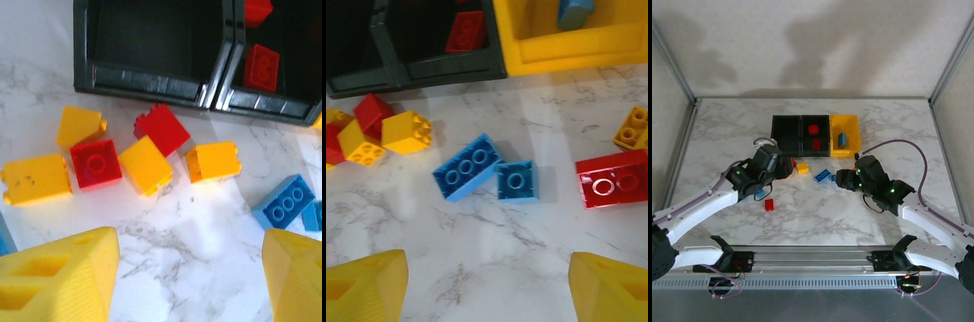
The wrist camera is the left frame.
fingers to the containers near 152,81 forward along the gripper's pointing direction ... 161 mm.
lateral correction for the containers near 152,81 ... 35 mm left.
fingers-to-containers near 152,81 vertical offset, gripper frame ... 20 mm up.
